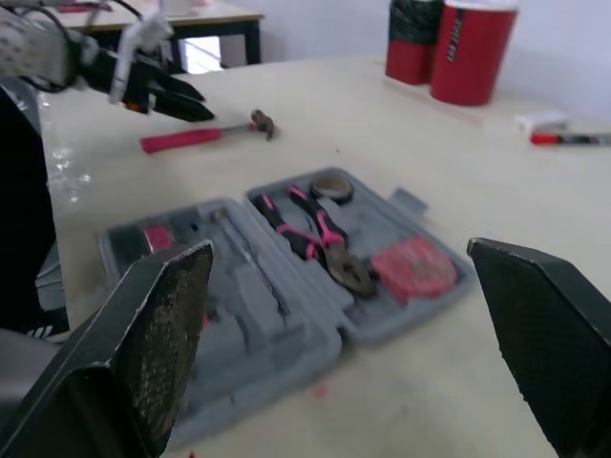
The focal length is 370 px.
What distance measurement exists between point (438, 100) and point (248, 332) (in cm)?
58.1

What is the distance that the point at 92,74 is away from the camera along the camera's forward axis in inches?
16.47

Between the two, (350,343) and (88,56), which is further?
(88,56)

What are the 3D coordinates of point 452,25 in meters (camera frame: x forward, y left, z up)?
(0.577, -0.227, 0.319)

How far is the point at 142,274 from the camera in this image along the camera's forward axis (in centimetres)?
7.1

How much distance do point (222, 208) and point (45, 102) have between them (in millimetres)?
488

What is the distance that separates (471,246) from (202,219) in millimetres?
278

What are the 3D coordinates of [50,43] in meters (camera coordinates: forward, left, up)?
(0.386, 0.269, 0.195)

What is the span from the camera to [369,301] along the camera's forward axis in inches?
10.38

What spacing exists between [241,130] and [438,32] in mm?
406

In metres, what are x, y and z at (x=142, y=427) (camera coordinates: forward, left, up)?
(0.062, 0.027, -0.033)

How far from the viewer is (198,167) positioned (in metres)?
0.437

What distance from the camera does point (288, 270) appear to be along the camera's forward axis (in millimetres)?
279

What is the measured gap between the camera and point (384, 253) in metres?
0.293

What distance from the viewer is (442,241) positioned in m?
0.333

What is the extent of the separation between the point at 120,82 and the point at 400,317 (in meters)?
0.397

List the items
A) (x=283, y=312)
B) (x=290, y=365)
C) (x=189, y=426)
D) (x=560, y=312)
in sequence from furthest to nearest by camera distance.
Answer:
(x=283, y=312) > (x=290, y=365) > (x=189, y=426) > (x=560, y=312)

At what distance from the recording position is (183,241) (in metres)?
0.321

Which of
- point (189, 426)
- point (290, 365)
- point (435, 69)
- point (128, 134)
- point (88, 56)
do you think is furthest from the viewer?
point (435, 69)

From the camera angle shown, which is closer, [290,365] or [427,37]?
[290,365]

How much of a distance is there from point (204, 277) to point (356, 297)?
186 millimetres

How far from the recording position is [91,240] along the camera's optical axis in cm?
33.3

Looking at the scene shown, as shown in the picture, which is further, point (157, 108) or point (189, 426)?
point (157, 108)
